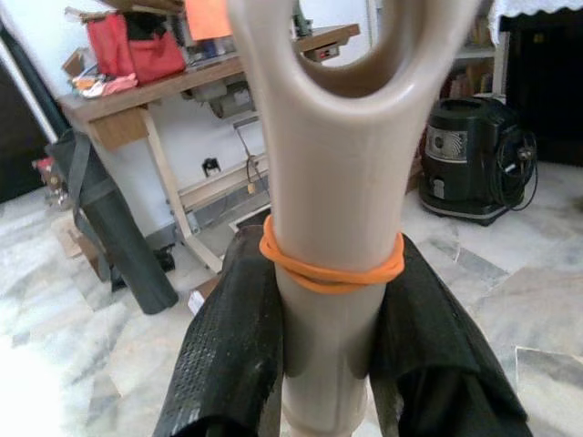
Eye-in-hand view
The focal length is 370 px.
Q: Estimate depth: the surface at (82,84). Use millimeters. Roughly is fine.
A: 1056
Q: how far the surface at (501,196) from the surface at (216,39)
Use millimeters. Roughly is fine.
A: 1083
Q: Distance, the surface at (516,362) to the surface at (82,84) in millimeters? Roughly is fine.
A: 1347
Q: How far does the surface at (501,196) lie from the point of view of this shot in millimeters? Roughly is fine.
A: 1223
